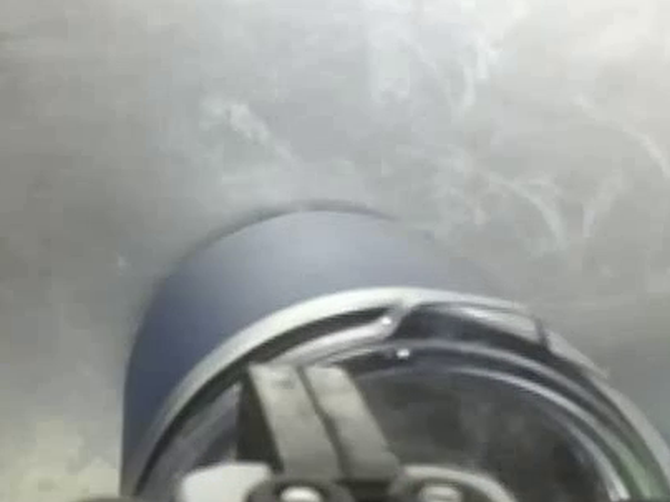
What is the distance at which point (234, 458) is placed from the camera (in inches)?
6.56

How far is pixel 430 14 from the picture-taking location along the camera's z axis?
0.914 ft

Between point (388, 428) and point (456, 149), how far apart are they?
0.107m

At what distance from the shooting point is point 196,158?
278 mm

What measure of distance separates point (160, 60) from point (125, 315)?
0.196 feet

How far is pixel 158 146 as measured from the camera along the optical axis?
27.6 centimetres

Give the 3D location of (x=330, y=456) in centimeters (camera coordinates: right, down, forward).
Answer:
(-0.1, 2.4, 14.2)

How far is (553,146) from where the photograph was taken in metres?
0.288

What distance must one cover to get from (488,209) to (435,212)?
0.012m

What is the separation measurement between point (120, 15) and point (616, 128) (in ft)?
0.370

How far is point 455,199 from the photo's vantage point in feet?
0.942

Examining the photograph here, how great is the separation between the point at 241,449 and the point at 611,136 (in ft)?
0.495

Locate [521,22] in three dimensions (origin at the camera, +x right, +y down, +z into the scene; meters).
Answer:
(0.039, -0.050, 0.281)

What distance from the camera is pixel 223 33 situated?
0.274m

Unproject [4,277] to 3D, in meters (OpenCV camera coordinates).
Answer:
(-0.077, 0.006, 0.278)

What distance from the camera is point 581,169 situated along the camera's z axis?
29.0 cm

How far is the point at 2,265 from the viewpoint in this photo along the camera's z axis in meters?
0.277
